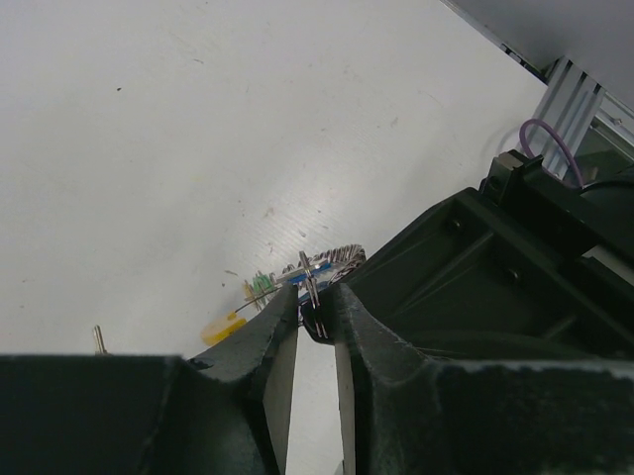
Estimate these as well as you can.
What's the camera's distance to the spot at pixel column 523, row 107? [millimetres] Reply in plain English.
The z-distance from the camera to the spot at pixel column 523, row 107 is 568 millimetres.
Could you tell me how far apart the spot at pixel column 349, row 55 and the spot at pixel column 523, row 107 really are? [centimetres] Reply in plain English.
Measured point to point, the spot at pixel column 349, row 55 and the spot at pixel column 523, row 107 are 27.1 centimetres apart.
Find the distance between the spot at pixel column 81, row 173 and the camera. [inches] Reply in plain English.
The spot at pixel column 81, row 173 is at a depth of 17.2 inches.
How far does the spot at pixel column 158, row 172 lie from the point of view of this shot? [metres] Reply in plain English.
The distance between the lens and the spot at pixel column 158, row 172 is 0.454 metres.
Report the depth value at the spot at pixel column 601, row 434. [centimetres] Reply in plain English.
The distance from the camera to the spot at pixel column 601, row 434 is 3.0 centimetres.
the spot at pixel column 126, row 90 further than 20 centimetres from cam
Yes.
